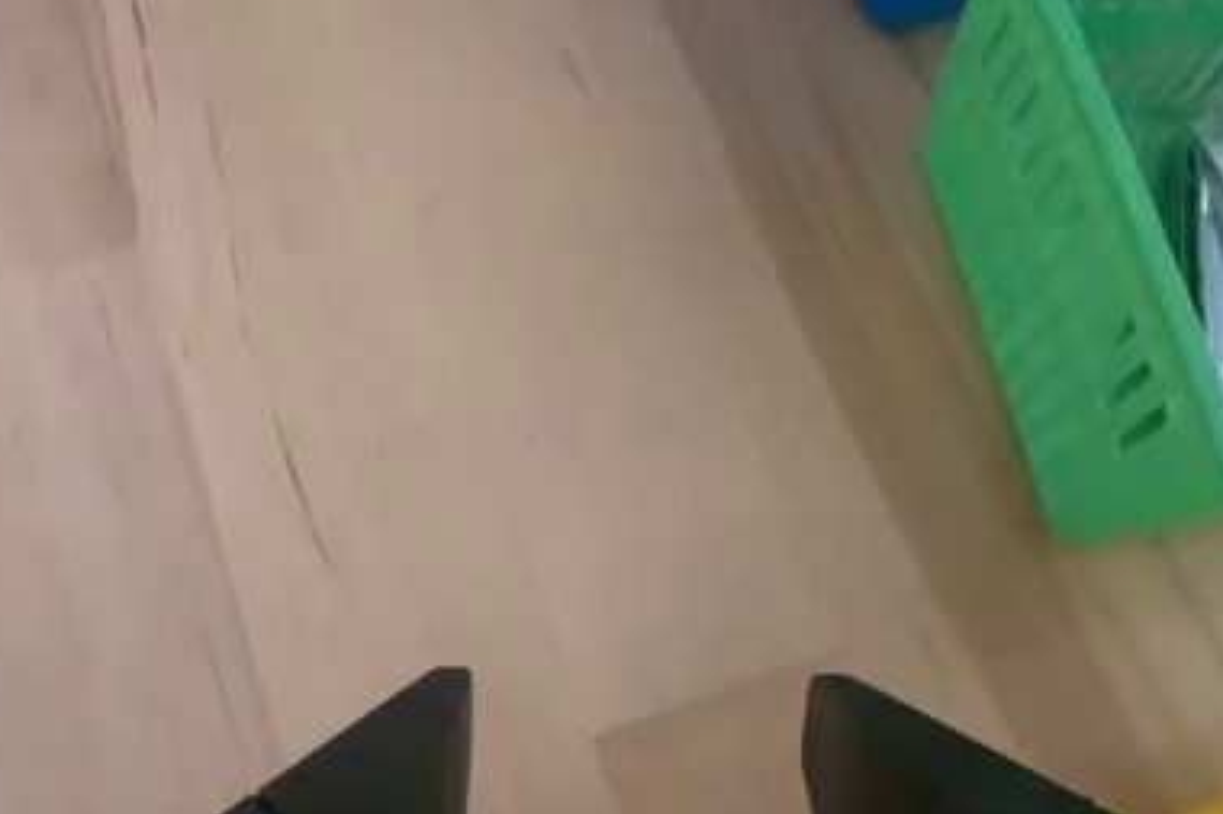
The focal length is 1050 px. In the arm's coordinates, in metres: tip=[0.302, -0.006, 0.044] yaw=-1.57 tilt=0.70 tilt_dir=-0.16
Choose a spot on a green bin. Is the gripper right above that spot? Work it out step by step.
Green bin: pixel (1073, 91)
Where the gripper would land: (578, 767)
Gap right in the picture ≈ 0.065 m
Gap up in the picture ≈ 0.091 m
Picture right, in the arm's axes = (cos(yaw), sin(yaw)) = (cos(-1.57), sin(-1.57)) = (0.001, -1.000)
Picture up, in the arm's axes = (-sin(yaw), cos(yaw)) = (1.000, 0.001)
Move = gap right * picture right + gap up * picture up = 0.065 * (0.001, -1.000) + 0.091 * (1.000, 0.001) = (0.091, -0.065) m
Target = tip + move = (0.302, -0.006) + (0.091, -0.065) = (0.393, -0.071) m
Length of the move = sqrt(0.091^2 + (-0.065)^2) = 0.112 m
Lined up (within 0.02 m)? 0.112 >= 0.02, so no
